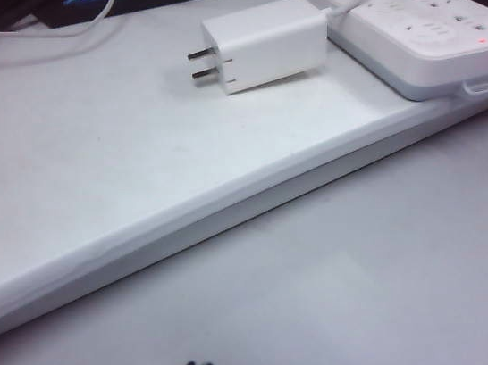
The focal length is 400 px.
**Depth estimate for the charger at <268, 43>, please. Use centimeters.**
23.4 cm, roughly.

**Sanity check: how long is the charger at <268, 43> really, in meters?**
around 0.092 m

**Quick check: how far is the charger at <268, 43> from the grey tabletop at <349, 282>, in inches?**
I'd say 5.5 in.

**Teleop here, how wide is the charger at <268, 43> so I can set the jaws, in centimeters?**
4.8 cm

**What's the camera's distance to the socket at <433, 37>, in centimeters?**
Close to 23.0 cm.

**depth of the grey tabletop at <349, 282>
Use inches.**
I'd estimate 8.2 in.

